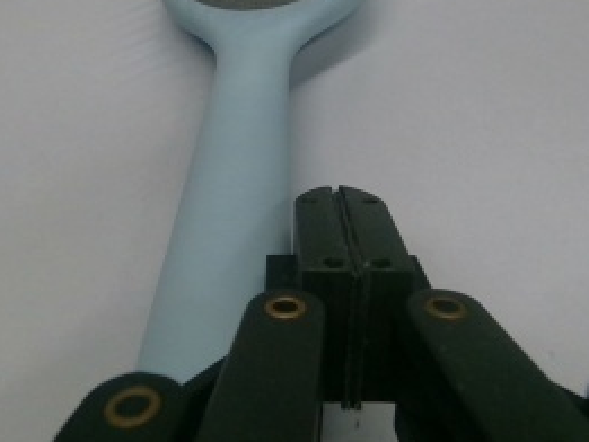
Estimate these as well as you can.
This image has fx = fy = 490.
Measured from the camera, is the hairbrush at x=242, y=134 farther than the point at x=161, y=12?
Nope.
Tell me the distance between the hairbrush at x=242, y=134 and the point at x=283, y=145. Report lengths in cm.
1.0 centimetres.
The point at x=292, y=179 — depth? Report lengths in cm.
13.4 centimetres.
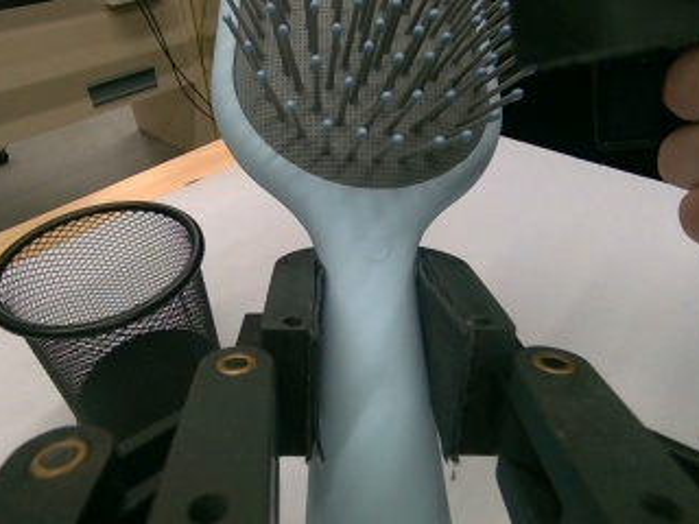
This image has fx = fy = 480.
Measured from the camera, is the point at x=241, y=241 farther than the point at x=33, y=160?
Nope.
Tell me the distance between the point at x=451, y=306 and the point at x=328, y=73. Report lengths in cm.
5.0 centimetres.
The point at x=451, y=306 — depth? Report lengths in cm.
8.3 centimetres.
